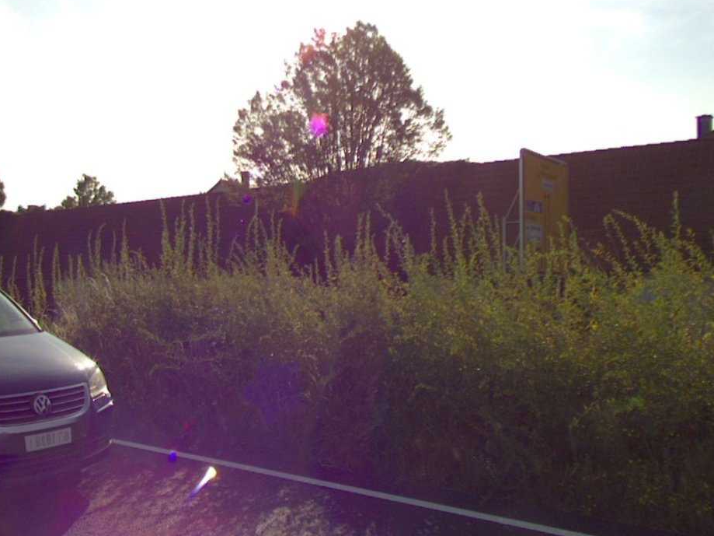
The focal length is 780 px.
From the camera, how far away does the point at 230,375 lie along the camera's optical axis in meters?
7.67

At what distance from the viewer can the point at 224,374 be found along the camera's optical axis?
25.0 feet

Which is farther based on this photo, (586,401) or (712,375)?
(586,401)

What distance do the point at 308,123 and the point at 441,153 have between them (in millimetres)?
4943

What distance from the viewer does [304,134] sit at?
2807 centimetres

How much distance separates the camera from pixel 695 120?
135ft

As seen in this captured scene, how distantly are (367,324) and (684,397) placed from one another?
2363mm

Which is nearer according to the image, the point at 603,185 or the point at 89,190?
the point at 603,185

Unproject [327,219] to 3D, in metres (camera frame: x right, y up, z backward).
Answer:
(-1.11, 1.68, -28.01)

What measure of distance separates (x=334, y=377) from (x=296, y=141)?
20.8 metres

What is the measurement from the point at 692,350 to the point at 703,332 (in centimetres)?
89

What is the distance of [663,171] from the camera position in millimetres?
26191

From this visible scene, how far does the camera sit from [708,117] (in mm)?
40755

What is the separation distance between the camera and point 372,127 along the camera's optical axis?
2721cm

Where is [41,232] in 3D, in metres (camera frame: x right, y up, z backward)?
(-18.58, 2.08, -43.46)

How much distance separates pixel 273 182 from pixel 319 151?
190 cm

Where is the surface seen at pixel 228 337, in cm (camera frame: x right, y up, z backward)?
(-137, -71, -809)

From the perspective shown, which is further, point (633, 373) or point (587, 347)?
point (587, 347)

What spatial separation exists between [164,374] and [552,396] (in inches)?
157

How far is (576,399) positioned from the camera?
5.89m

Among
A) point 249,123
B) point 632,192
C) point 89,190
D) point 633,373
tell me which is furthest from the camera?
point 89,190

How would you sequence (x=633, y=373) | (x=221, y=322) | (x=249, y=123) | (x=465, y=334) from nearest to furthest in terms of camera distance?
(x=633, y=373)
(x=465, y=334)
(x=221, y=322)
(x=249, y=123)

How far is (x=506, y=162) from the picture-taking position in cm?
2961
